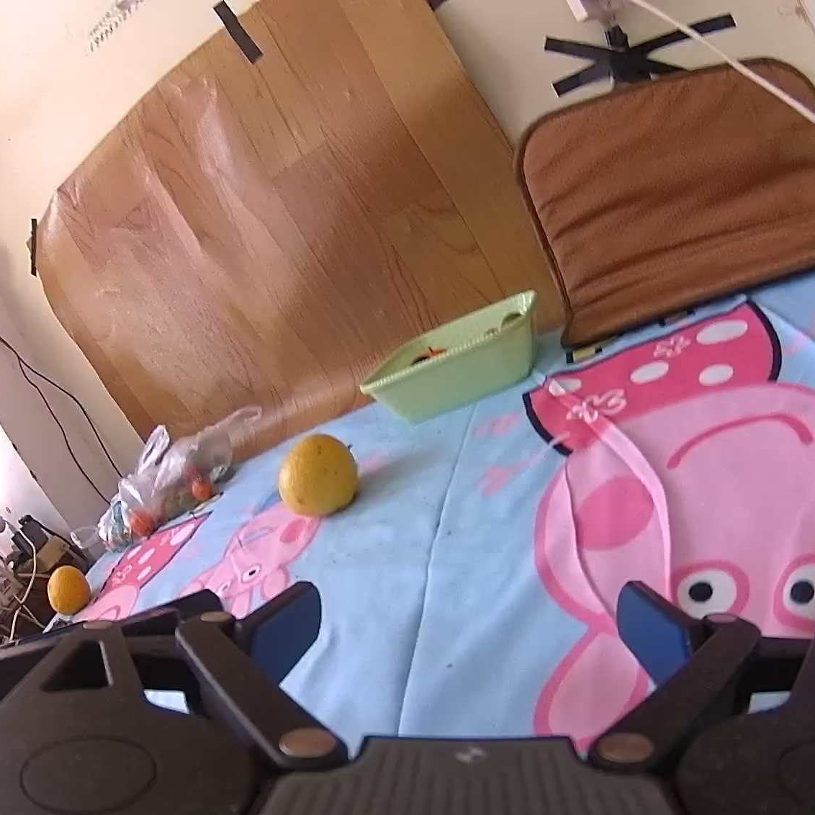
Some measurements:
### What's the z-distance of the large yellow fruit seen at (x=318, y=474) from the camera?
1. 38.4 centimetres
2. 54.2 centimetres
1

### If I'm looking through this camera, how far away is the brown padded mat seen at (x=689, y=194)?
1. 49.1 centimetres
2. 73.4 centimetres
1

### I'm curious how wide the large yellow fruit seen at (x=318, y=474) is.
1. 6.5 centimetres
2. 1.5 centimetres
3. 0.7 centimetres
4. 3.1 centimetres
1

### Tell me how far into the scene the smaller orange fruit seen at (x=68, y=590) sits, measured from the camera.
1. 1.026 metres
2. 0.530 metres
2

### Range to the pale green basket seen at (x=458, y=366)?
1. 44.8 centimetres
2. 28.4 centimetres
1

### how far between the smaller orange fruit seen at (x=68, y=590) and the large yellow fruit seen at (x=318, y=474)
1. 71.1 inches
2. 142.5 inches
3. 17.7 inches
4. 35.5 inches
3

